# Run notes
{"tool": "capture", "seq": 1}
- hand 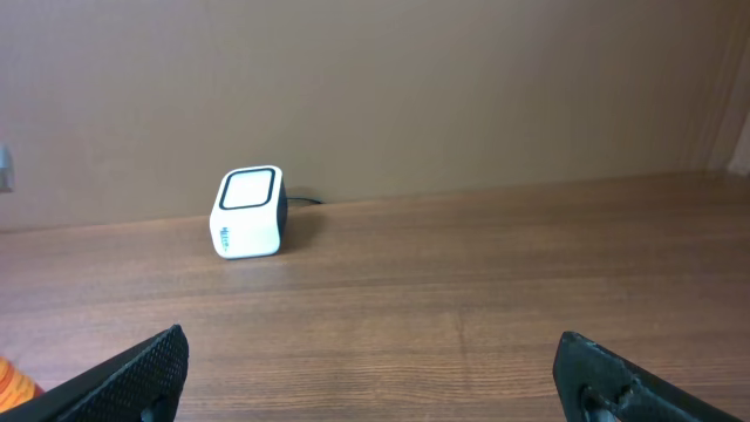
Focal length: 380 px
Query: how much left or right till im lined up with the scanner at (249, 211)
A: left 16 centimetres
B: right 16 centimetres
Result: A
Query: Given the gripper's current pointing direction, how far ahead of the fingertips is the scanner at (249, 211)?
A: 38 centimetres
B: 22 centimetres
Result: A
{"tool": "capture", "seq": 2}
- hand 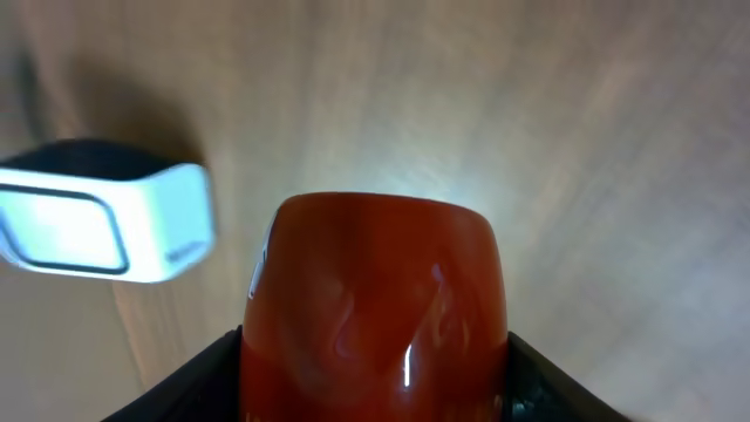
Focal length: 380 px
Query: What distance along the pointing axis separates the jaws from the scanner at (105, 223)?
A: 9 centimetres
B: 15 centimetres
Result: B
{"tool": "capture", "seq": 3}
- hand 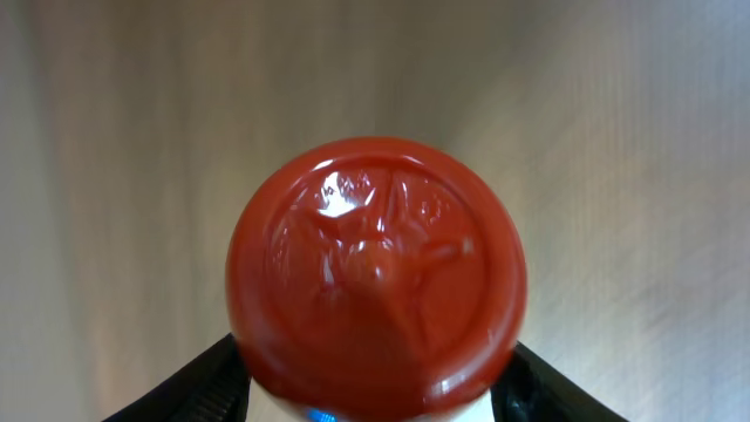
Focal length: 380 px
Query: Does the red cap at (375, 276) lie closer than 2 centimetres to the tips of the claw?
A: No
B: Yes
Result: A
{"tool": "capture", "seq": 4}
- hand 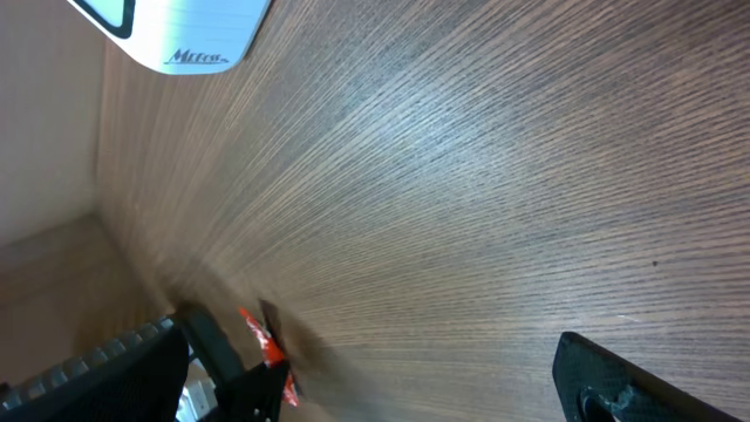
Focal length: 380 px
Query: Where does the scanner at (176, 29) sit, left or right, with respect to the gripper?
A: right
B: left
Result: B
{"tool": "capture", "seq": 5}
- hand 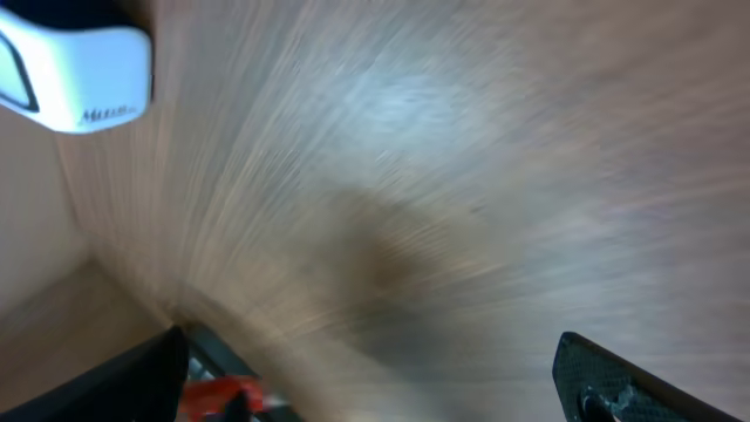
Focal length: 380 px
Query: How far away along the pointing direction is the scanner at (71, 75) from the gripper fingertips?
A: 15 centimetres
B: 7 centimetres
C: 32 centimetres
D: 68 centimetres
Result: A
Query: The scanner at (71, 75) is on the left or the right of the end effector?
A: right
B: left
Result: B
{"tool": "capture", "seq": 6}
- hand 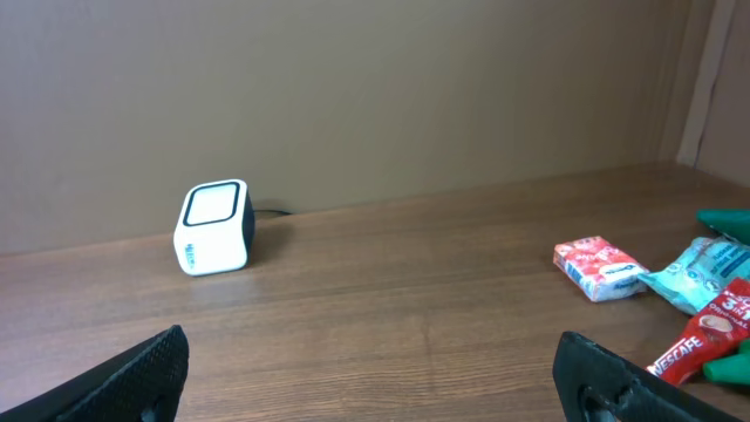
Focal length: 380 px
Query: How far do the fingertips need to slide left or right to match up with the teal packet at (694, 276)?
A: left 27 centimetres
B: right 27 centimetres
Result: B
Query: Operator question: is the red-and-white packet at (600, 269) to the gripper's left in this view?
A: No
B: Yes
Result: A
